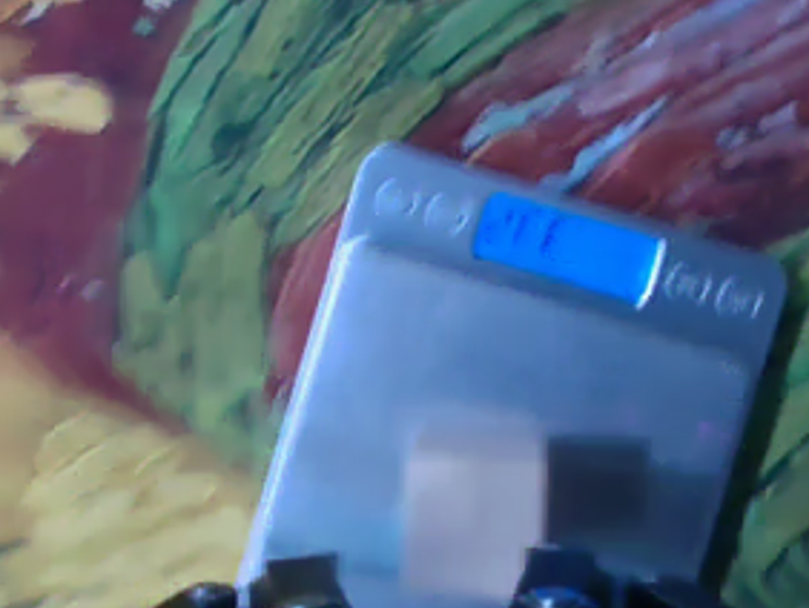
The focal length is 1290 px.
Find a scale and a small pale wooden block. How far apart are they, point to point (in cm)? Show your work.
Scale: pixel (532, 316), depth ~ 30.7 cm
Small pale wooden block: pixel (474, 503), depth ~ 28.0 cm
Difference across the image ~ 4.1 cm
Depth difference = 30.7 - 28.0 = 2.7 cm
Distance = sqrt(difference across the image**2 + depth difference**2) = sqrt(4.1**2 + 2.7**2) = 4.9 cm
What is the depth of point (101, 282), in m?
0.323
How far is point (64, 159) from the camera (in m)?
0.322
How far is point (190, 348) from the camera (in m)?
0.323
